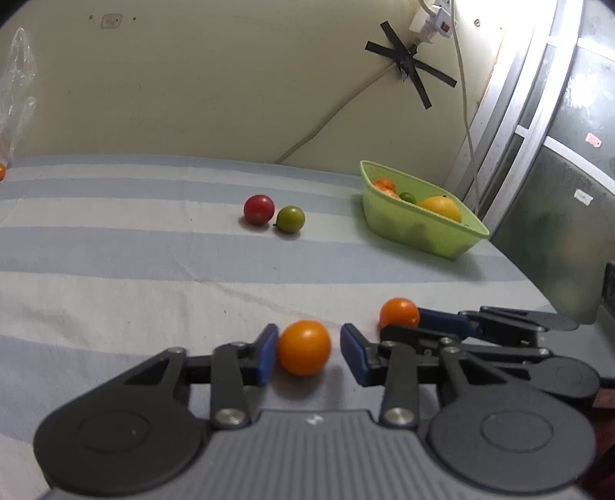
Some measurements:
How much farther away does the surface at [513, 320] sit than the orange tomato at [304, 347]? Answer: Approximately 1.2 in.
Now find how far the surface at [537, 197] is from the orange tomato at [304, 347]. Answer: Approximately 23.3 in.
In this picture, how far from the camera is the surface at [343, 169]? Answer: Approximately 21.3 in.
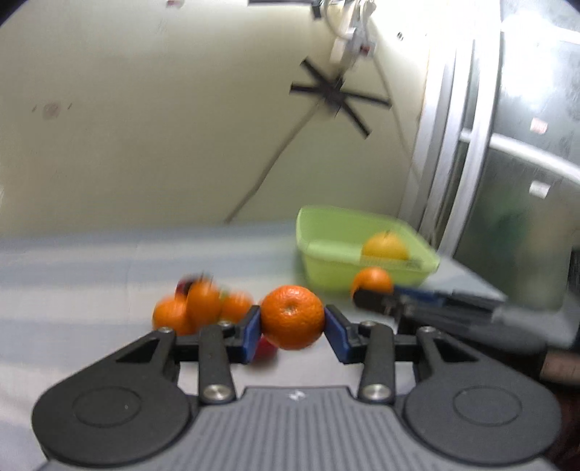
Now find how far the dimpled mandarin at [291, 316] is from the striped cloth at [90, 275]. Answer: Approximately 11.3 in.
In this picture, how far from the camera is the surface at [334, 226]? Answer: Approximately 17.0 in.
